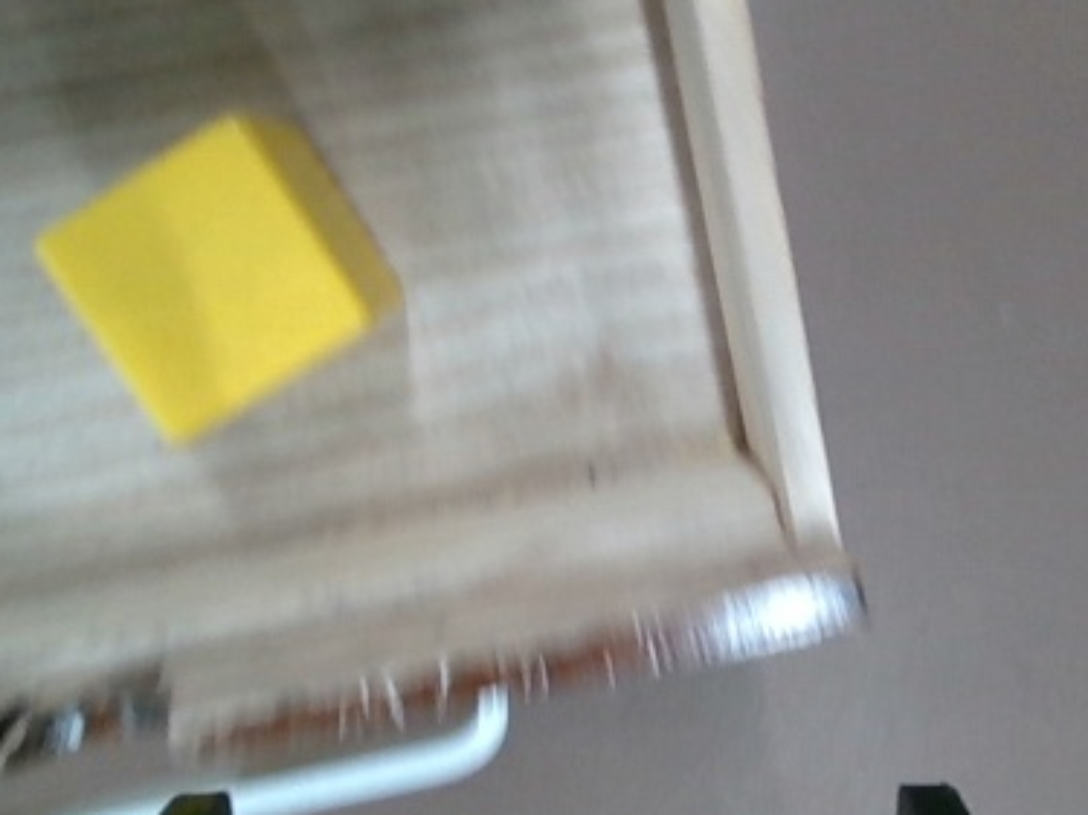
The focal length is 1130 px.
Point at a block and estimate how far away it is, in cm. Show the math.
Location: (224, 265)
Opposite edges: (150, 164), (290, 378)
Apparent size = sqrt((290 - 150)**2 + (378 - 164)**2) = 256 px
Actual size ~ 4.8 cm
Depth = focal length * actual size / apparent size = 1130 * 4.8 / 256 = 21.2 cm
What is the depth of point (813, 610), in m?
0.224
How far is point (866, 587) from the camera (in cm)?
40.8
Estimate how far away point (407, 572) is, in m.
0.261
